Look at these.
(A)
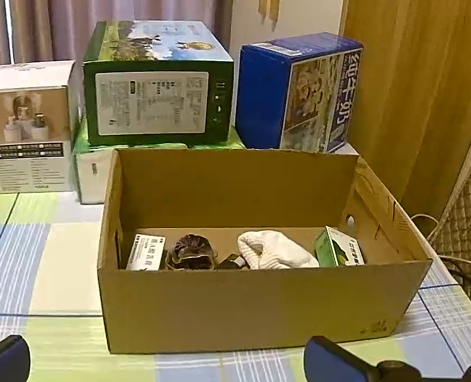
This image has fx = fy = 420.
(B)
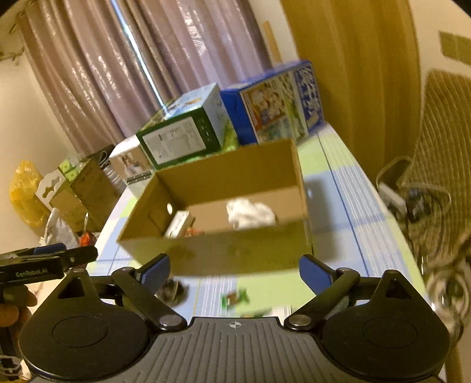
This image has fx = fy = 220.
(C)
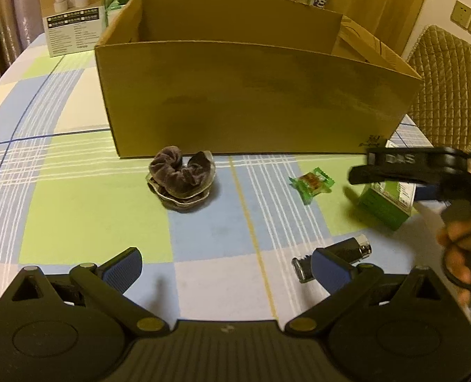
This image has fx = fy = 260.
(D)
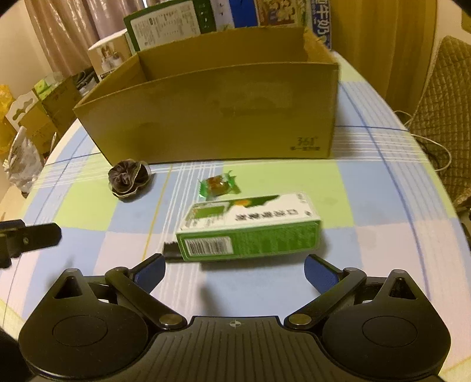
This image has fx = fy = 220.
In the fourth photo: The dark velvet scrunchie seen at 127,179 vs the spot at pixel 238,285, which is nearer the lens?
The spot at pixel 238,285
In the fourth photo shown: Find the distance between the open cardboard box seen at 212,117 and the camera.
Approximately 0.237 m
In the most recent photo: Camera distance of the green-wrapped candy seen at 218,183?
Approximately 0.255 m
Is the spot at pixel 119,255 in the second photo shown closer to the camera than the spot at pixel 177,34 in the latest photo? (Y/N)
N
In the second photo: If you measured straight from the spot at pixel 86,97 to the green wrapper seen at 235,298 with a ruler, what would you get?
Approximately 1.879 m
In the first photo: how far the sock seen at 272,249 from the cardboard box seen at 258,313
Approximately 0.131 m
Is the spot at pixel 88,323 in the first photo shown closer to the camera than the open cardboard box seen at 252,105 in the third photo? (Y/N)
N
